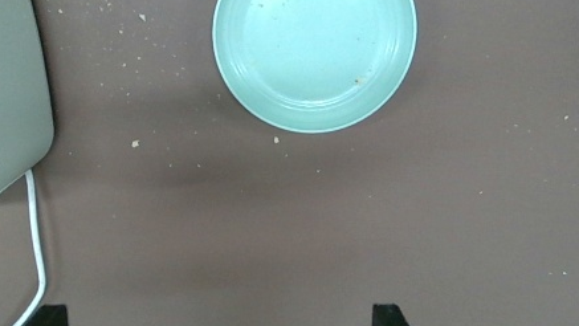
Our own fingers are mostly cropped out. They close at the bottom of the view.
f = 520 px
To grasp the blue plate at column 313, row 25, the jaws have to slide right.
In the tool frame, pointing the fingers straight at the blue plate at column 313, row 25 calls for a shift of 0.069 metres right and 0.126 metres up.
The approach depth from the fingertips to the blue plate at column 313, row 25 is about 0.365 metres.
